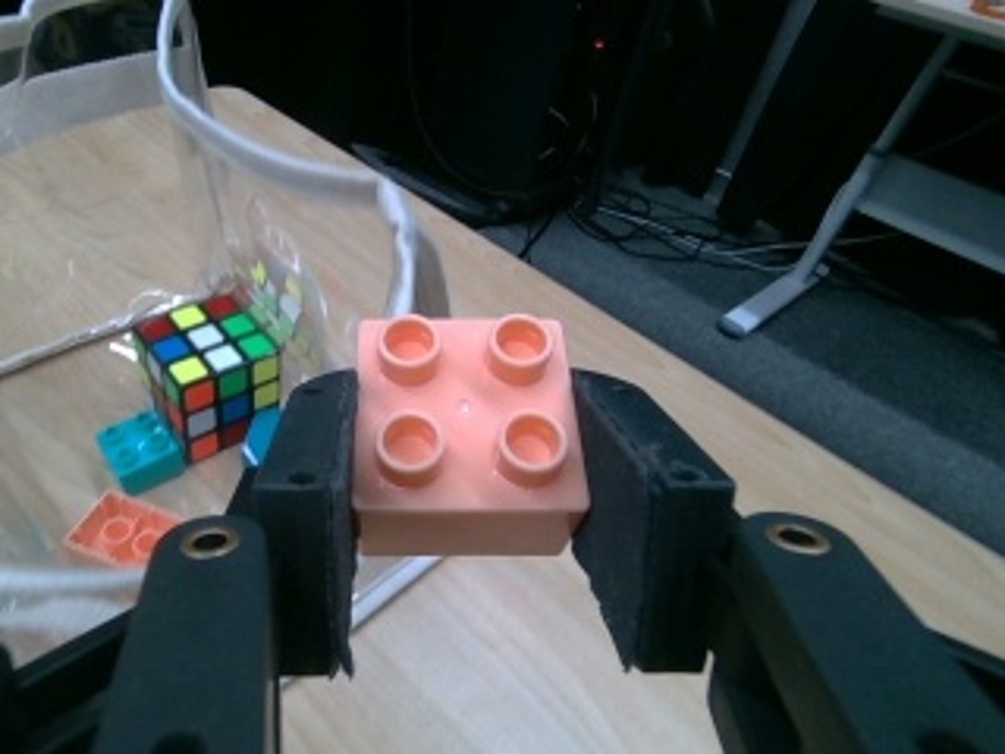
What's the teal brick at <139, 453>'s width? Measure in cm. 3.3
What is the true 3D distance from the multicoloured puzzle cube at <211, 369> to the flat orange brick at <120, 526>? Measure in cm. 8.2
